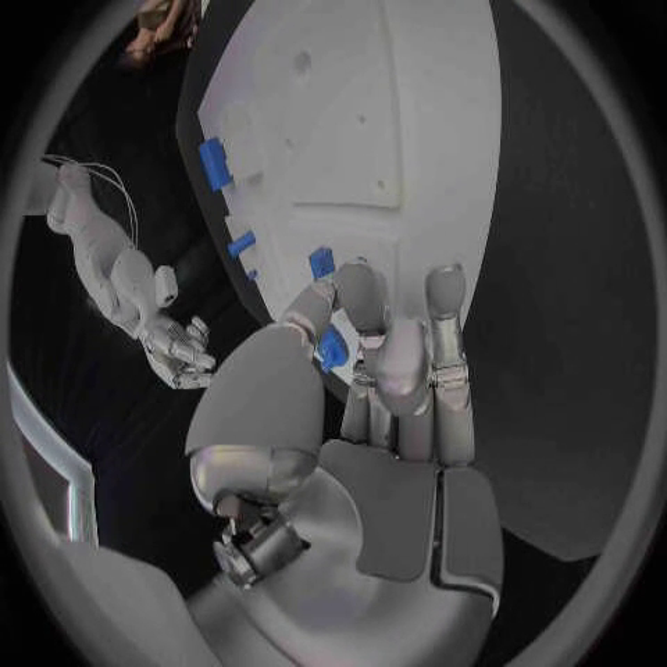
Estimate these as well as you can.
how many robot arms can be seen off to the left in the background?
there's one robot arm over on the left.
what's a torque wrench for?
it's for tightening bolts or nuts to a set torque.
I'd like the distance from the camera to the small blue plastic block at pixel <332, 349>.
23.5 cm.
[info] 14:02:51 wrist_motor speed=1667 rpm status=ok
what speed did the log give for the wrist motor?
the log gave a wrist motor speed of 1667 rpm.
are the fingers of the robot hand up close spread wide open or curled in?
partly curled in
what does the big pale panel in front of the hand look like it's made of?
it looks like it's made of plastic.
